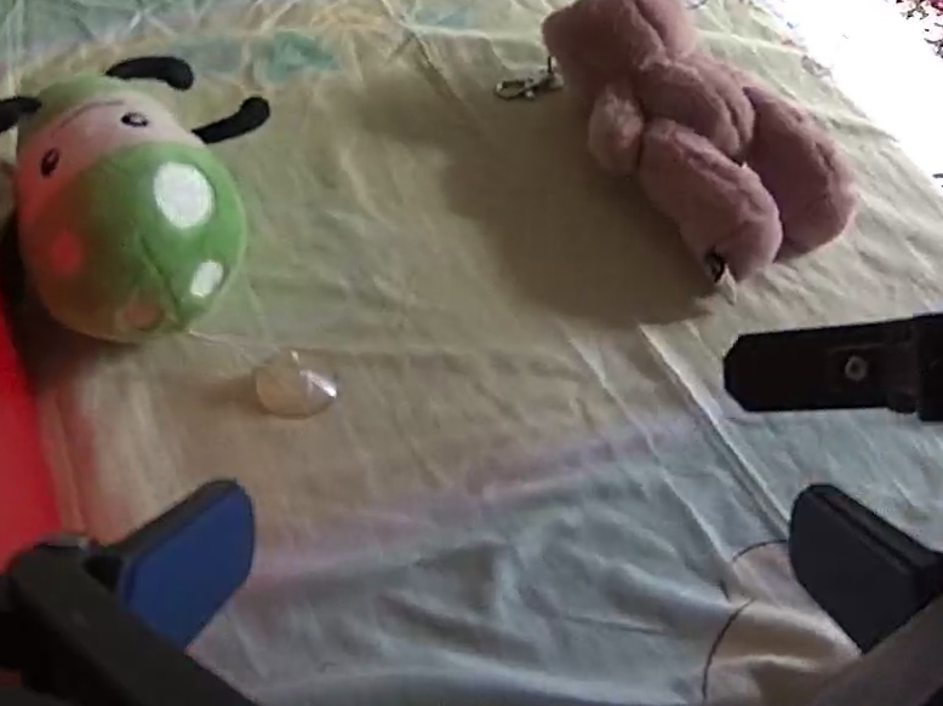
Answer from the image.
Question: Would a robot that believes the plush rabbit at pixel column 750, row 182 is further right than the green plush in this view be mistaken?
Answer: no

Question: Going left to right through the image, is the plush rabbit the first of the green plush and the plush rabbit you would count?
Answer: no

